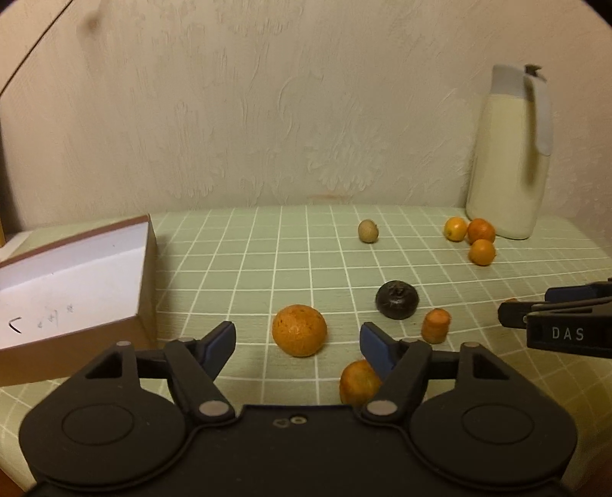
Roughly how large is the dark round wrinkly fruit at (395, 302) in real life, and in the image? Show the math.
True span ≈ 3.4 cm
Opposite edges: (390, 318), (403, 281)
Span in pixels = √((403 - 390)² + (318 - 281)²) = 39 px
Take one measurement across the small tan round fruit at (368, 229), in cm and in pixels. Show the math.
True span ≈ 3.0 cm
Opposite edges: (368, 219), (368, 243)
Span in pixels = 243 - 219 = 24 px
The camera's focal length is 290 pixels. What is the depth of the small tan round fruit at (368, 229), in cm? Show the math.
Depth = focal length × true span / span in pixels = 290 × 3.0 / 24 = 36.2 cm
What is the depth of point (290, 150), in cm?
42.8
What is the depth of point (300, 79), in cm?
36.8
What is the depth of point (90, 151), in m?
0.40
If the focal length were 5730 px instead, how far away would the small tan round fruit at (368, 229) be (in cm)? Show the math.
Depth = focal length × true span / span in pixels = 5730 × 3.0 / 24 = 716.2 cm
